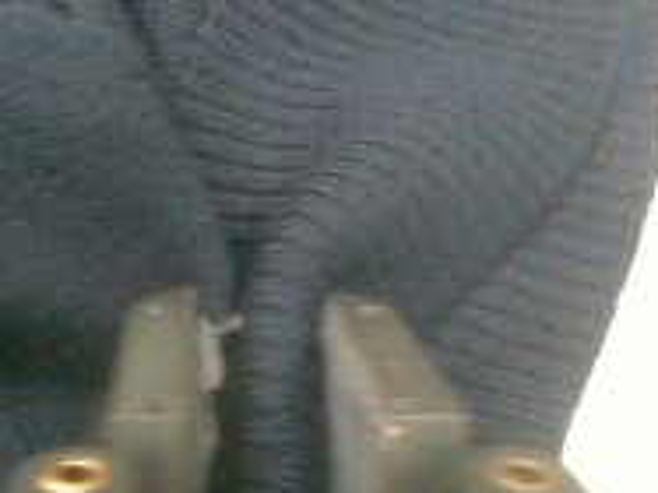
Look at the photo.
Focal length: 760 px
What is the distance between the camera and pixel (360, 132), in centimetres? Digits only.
12.3
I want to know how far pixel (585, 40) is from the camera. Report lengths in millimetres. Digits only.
145
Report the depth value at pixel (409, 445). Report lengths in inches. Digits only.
3.1
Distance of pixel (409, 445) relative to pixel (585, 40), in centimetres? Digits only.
9.4
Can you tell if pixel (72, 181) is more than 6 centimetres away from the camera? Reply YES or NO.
YES.
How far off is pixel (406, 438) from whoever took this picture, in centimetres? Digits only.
7.8
